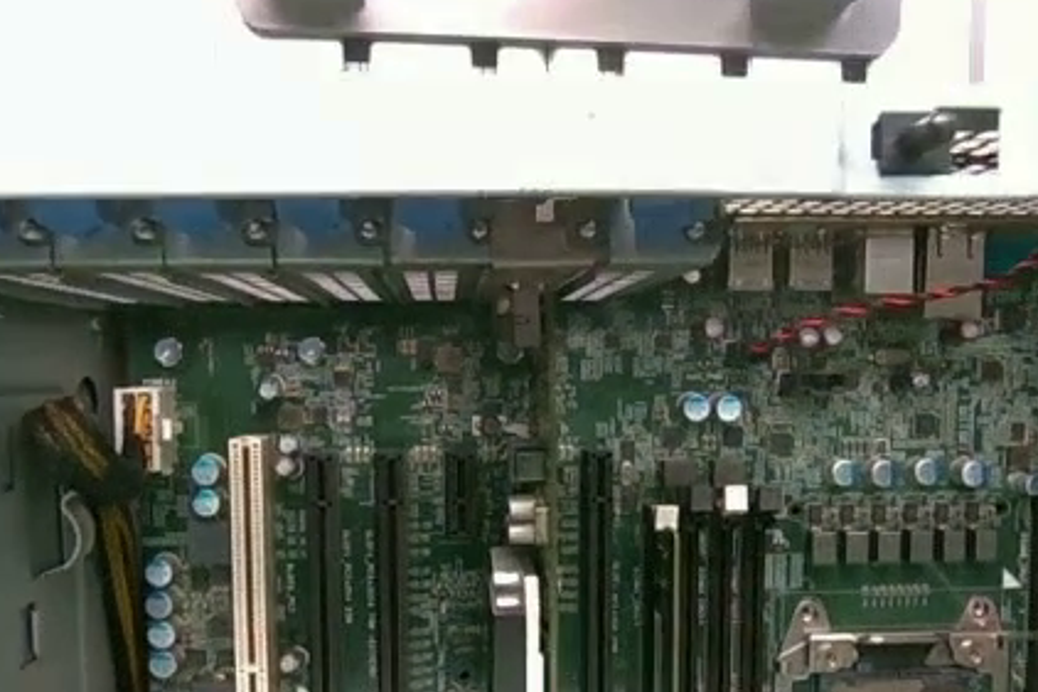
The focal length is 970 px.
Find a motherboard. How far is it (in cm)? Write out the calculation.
Location: (596, 535)
Edges: (148, 614), (1029, 614)
Size in pixels = 1029 − 148 = 881 px
True size ≈ 27.2 cm
Distance from the camera = focal length × true size ÷ size in pixels = 970 × 27.2 ÷ 881 = 29.9 cm
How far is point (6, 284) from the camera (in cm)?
20.0
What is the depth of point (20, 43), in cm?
29.3
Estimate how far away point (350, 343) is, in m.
0.287
